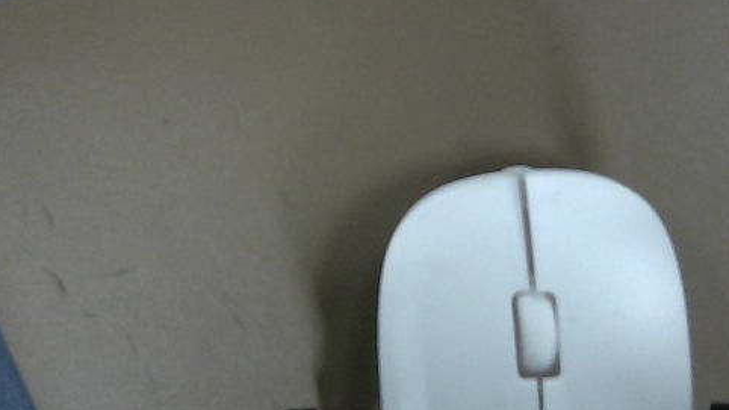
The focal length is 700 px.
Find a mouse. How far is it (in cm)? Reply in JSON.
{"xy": [534, 344], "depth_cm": 12.5}
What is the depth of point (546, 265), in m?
0.125
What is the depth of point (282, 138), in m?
0.137
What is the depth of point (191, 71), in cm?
13.3
